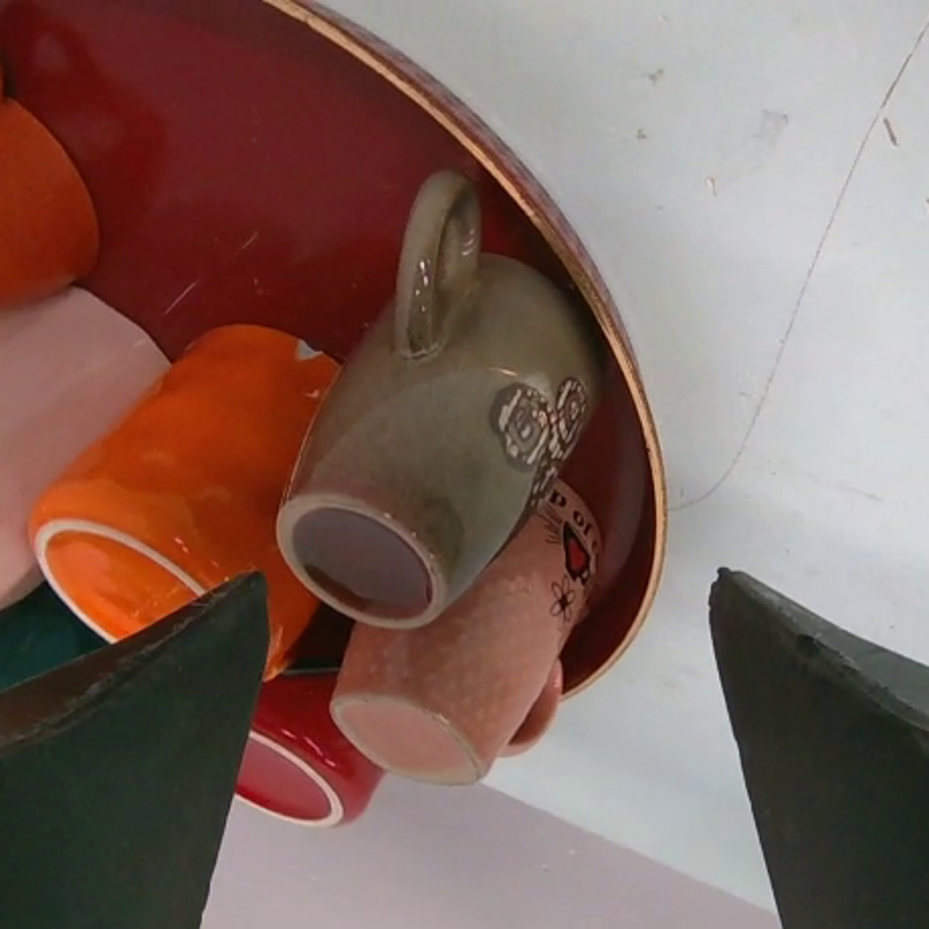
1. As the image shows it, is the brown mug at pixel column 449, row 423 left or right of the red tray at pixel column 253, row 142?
right
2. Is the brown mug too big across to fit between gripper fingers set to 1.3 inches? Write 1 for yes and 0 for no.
1
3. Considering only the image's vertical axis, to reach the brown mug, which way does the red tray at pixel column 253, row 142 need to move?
down
